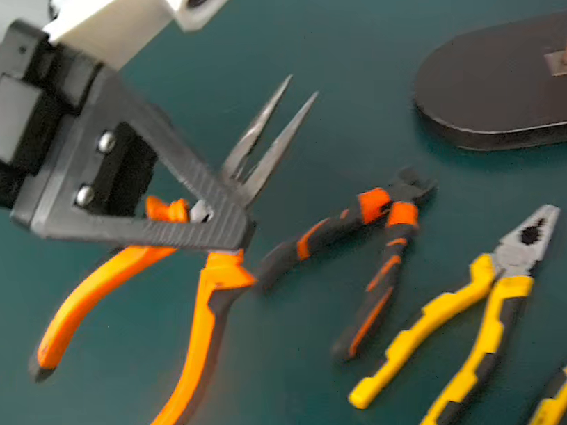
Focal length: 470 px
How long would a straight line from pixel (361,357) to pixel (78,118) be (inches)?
about 8.9 inches
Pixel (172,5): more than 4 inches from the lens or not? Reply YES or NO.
YES
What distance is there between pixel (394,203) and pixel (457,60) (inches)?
about 6.1 inches
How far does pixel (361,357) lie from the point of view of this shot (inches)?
about 12.4 inches
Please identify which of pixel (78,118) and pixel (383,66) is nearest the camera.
pixel (78,118)
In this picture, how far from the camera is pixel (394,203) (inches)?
about 14.9 inches
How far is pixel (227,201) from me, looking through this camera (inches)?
about 7.6 inches
